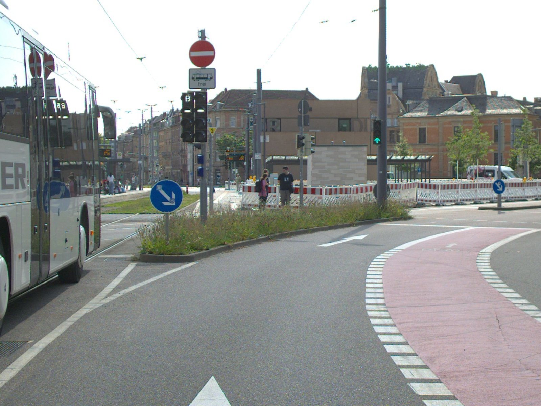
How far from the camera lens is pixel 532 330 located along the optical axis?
1216 centimetres

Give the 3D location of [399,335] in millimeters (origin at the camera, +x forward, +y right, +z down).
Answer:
(11668, 1299, 1328)

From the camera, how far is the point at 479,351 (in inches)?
422

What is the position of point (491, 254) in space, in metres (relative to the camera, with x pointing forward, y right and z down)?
(23.87, 4.56, 1.05)

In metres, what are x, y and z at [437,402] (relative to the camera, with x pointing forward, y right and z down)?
(8.07, 1.16, 1.38)

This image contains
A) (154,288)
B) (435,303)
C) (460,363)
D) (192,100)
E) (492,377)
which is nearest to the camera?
(492,377)

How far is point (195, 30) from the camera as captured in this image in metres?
25.1

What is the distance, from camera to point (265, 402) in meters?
7.98

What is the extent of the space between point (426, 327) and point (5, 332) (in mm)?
4542

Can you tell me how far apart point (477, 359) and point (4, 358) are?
160 inches

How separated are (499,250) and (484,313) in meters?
11.3

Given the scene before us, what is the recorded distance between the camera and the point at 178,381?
8763 millimetres

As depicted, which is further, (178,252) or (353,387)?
(178,252)

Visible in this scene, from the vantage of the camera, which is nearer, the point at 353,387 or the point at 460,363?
the point at 353,387

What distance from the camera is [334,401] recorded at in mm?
8044

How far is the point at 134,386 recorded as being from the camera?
8569 millimetres

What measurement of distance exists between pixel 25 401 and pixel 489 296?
29.8ft

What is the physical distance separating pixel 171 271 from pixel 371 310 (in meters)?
5.22

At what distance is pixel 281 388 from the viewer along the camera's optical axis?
28.1 feet

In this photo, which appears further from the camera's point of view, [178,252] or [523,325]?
[178,252]

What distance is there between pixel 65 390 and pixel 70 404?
52cm

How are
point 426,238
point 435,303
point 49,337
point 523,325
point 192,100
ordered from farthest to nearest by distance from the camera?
point 426,238, point 192,100, point 435,303, point 523,325, point 49,337

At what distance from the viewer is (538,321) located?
13050mm
